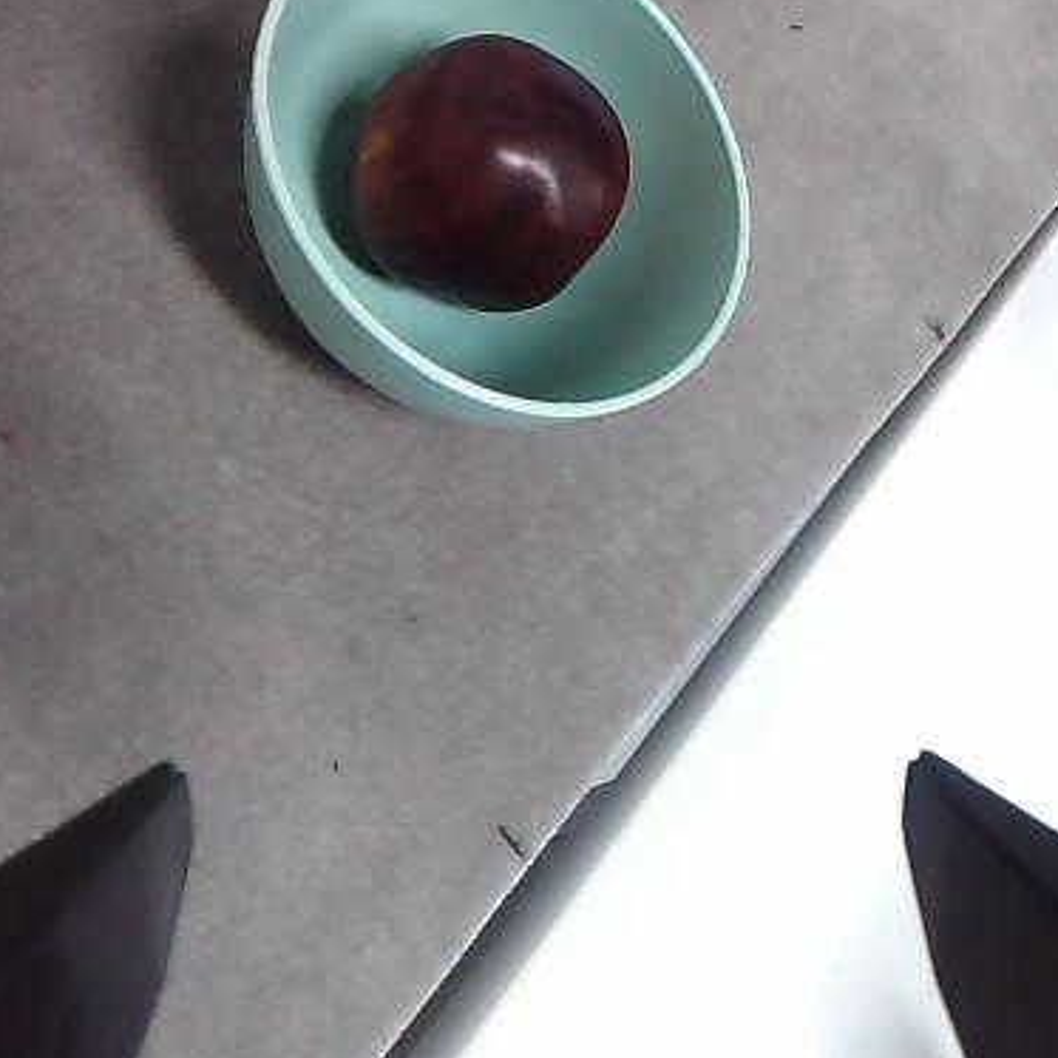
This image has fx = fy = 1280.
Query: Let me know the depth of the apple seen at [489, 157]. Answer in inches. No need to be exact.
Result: In camera coordinates, the apple seen at [489, 157] has a depth of 11 in.
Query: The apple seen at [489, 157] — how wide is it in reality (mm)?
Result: In reality, the apple seen at [489, 157] is 61 mm wide.
